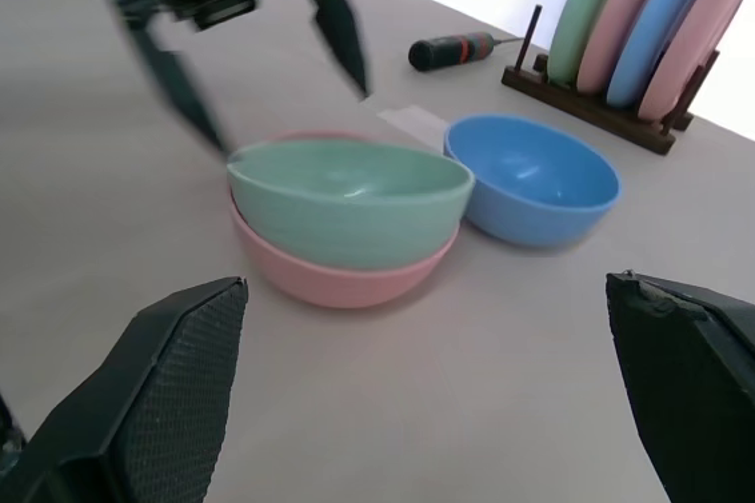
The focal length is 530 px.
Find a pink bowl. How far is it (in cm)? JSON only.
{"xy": [342, 278], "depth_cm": 26.5}
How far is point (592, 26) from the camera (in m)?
0.575
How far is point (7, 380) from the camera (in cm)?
22.9
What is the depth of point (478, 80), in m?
0.646
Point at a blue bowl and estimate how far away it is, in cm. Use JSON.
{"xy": [535, 180], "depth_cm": 43.1}
